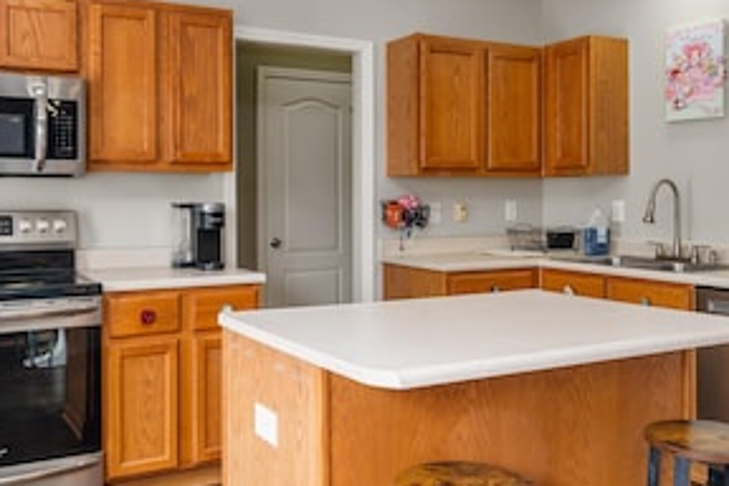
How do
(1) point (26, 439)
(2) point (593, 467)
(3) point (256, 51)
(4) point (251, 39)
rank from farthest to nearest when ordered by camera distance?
(3) point (256, 51) → (4) point (251, 39) → (1) point (26, 439) → (2) point (593, 467)

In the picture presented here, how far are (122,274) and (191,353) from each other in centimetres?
50

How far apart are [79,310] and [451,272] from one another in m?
1.89

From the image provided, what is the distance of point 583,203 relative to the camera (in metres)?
4.85

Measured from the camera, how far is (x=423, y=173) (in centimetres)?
433

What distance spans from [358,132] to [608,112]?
4.72 feet

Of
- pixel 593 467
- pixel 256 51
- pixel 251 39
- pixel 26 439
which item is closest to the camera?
pixel 593 467

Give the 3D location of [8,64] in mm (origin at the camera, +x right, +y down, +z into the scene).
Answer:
(-1492, -750, 3149)

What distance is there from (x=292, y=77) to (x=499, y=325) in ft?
11.1

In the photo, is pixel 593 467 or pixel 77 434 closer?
pixel 593 467

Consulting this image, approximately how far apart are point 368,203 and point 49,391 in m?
2.10

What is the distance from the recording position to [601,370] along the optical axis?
2159 mm

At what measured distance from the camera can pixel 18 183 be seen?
3453 millimetres

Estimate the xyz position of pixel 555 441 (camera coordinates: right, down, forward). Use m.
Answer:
(0.49, 0.51, 2.10)

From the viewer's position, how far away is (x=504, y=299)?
2.52 meters

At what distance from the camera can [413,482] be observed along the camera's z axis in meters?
1.73

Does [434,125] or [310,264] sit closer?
[434,125]

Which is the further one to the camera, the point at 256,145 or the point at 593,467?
the point at 256,145

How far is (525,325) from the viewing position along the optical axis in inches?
80.5

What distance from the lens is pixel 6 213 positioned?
132 inches

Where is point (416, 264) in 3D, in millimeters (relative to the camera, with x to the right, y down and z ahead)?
(276, 107, 4262)

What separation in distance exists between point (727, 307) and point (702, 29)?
1.57 metres

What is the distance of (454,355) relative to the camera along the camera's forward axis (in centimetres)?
167
